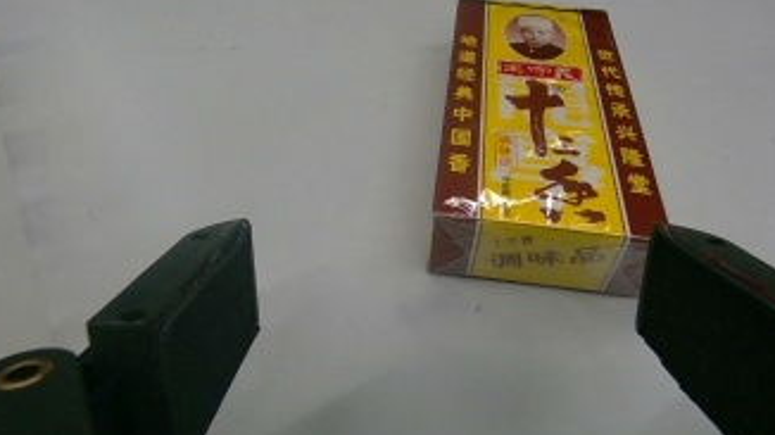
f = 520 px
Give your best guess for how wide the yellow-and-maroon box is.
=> Approximately 5.7 centimetres
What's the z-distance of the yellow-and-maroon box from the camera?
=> Approximately 12.7 centimetres
